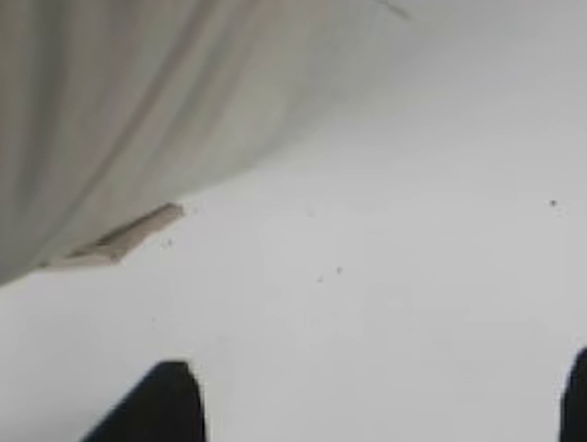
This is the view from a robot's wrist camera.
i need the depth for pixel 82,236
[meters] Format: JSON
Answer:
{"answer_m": 0.181}
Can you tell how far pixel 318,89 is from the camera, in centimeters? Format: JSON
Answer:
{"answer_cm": 23.0}
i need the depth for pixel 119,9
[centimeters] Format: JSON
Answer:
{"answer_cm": 16.3}
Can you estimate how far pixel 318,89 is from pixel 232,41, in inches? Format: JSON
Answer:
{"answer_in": 1.0}
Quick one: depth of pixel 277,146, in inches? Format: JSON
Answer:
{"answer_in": 9.3}
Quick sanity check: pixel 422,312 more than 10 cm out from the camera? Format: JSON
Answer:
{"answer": true}
